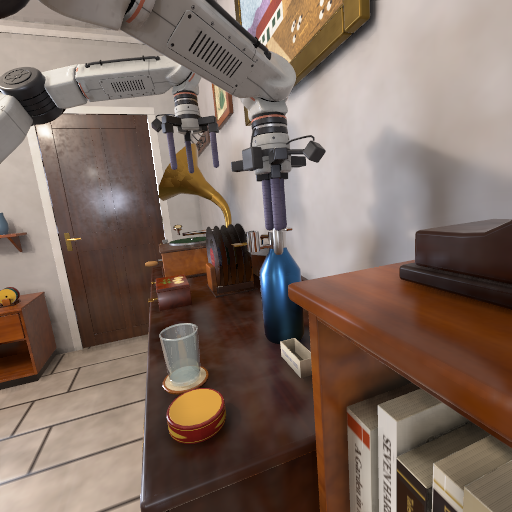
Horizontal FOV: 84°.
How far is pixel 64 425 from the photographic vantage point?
1.685m

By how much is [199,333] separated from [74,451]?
134.3 cm

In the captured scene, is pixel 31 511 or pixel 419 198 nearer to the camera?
pixel 419 198

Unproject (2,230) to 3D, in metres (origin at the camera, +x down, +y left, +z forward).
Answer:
(-0.197, 1.963, 2.205)

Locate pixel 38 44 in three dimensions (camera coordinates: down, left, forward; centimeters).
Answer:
(-165.3, 170.0, 222.6)

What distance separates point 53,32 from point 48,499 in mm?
3059

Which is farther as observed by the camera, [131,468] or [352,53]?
[131,468]

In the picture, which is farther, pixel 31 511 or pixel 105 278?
pixel 105 278

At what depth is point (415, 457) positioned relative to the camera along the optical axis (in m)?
0.264

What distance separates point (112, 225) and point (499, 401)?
2.854 metres

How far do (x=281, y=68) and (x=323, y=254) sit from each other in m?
0.472

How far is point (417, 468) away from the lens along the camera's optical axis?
25.3cm

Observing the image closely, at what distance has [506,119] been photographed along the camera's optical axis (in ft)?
1.163

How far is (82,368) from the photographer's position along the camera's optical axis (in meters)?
2.308

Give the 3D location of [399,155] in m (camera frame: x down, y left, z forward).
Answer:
(-0.181, -0.258, 0.512)

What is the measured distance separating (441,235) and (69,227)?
9.376 ft

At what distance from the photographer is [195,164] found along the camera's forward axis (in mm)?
1449

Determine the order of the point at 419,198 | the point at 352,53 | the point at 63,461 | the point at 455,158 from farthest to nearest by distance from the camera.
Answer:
the point at 63,461, the point at 352,53, the point at 419,198, the point at 455,158

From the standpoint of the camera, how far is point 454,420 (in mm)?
290

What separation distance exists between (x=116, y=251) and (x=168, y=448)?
2520mm

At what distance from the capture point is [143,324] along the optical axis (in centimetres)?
279.8

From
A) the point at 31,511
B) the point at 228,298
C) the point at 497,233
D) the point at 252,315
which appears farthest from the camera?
the point at 31,511

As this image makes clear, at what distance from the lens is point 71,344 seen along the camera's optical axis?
2608 mm
